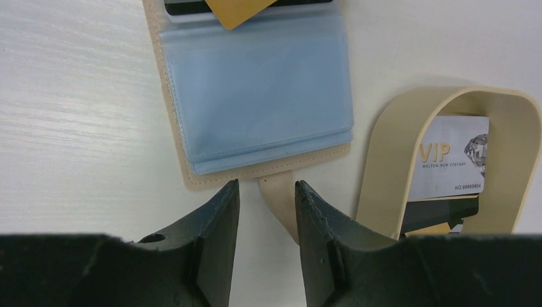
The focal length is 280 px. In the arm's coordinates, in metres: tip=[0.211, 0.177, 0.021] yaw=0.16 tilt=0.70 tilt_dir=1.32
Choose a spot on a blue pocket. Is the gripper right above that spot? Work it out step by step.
Blue pocket: at (260, 76)
Spot straight below the gripper: (260, 178)
Gap right in the image: about -0.003 m
Gap up in the image: about 0.056 m
Image right, in the arm's axes = (cos(yaw), sin(yaw)) = (cos(0.16), sin(0.16)) = (0.987, 0.159)
Image up, in the arm's axes = (-sin(yaw), cos(yaw)) = (-0.159, 0.987)
Move = gap right * image right + gap up * image up = -0.003 * (0.987, 0.159) + 0.056 * (-0.159, 0.987) = (-0.012, 0.055) m
Goal = tip + move = (0.211, 0.177) + (-0.012, 0.055) = (0.199, 0.232) m
Distance to move = sqrt((-0.012)^2 + 0.055^2) = 0.056 m
Lined up (within 0.02 m)? 0.056 >= 0.02, so no
